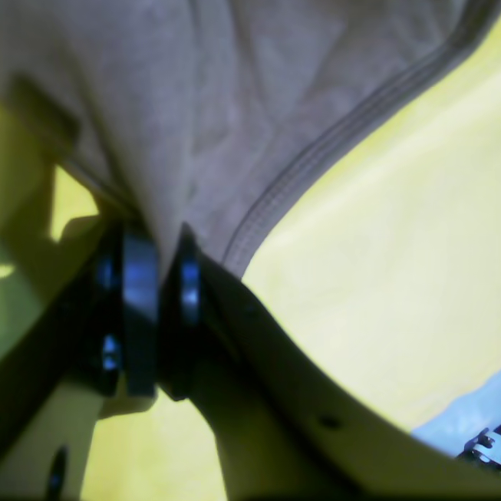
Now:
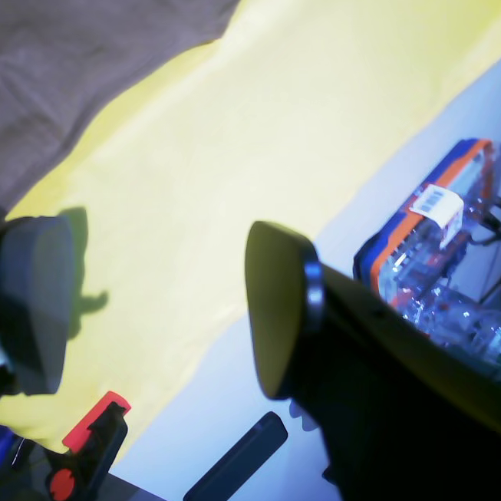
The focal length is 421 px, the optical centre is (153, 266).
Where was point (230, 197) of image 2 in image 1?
[431, 302]
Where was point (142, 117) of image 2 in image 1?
[361, 194]
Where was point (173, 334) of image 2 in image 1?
hidden
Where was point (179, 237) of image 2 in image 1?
[353, 352]
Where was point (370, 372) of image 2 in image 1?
on the gripper
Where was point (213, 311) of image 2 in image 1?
hidden
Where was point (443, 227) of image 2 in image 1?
out of view
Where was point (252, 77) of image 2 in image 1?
out of view
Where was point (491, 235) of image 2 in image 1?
out of view
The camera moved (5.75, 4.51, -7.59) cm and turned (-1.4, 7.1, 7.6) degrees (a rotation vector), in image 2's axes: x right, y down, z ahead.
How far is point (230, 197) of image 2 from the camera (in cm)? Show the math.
Same point in image 1: (431, 302)
Lens distortion: small
Without the rotation = (431, 302) rotated by (1.4, -7.1, -7.6) degrees = (363, 258)
Parallax in x = 363 - 230 = 133 px
Pixels from centre = 363 - 153 = 210 px
Depth = (focal length × move right - pixels from centre × move ahead) / parallax = (421 × 5.75 - 210 × (-7.59)) / 133 = (2420.75 - (-1593.9)) / 133 = 4014.65 / 133 = 30.2 cm
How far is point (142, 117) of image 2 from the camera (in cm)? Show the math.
Same point in image 1: (361, 194)
Lens distortion: small
Without the rotation = (361, 194) rotated by (1.4, -7.1, -7.6) degrees = (289, 165)
Parallax in x = 289 - 142 = 147 px
Pixels from centre = 289 - 153 = 136 px
Depth = (focal length × move right - pixels from centre × move ahead) / parallax = (421 × 5.75 - 136 × (-7.59)) / 147 = (2420.75 - (-1032.24)) / 147 = 3452.99 / 147 = 23.5 cm
